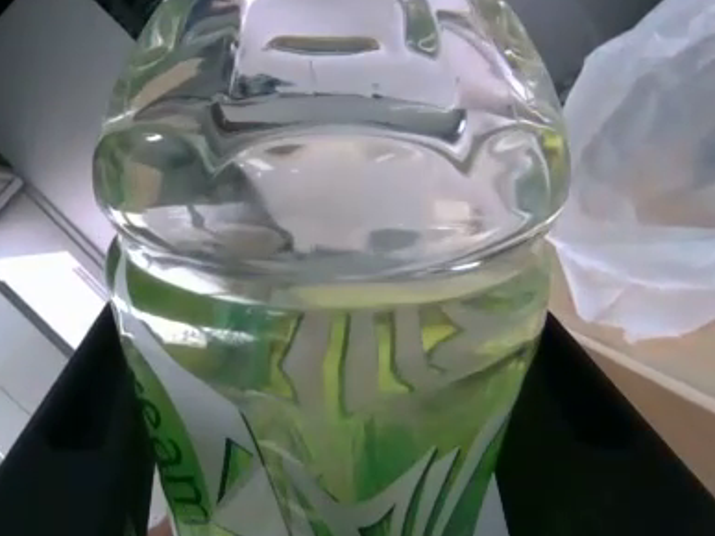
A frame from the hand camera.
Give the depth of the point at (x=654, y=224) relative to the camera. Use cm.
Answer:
The point at (x=654, y=224) sits about 51.2 centimetres away.
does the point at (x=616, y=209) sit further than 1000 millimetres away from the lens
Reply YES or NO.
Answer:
NO
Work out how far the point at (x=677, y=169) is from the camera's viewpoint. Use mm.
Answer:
Roughly 598 millimetres.
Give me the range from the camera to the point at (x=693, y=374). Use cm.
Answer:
40.4 centimetres, roughly.
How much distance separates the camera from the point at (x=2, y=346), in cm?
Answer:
The point at (x=2, y=346) sits about 168.0 centimetres away.
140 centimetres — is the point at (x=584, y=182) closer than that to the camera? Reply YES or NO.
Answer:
YES
